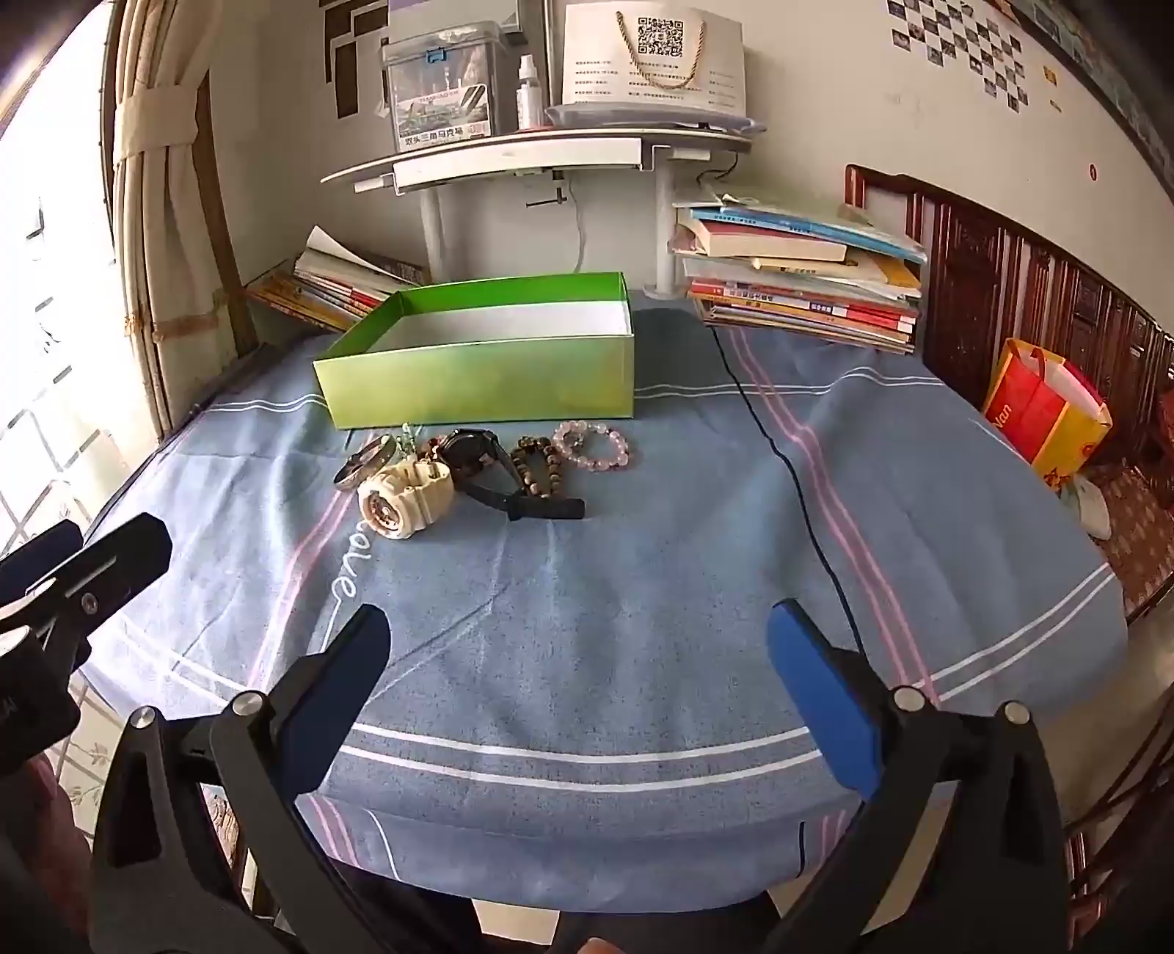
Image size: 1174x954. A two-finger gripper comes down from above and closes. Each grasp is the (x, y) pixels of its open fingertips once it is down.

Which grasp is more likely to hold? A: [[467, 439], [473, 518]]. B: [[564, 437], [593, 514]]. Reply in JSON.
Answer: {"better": "A", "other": "slips"}

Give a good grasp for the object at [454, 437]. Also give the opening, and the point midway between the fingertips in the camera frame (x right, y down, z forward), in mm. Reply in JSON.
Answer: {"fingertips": [[415, 542], [420, 458]], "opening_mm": 86, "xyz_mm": [-108, 12, 287]}

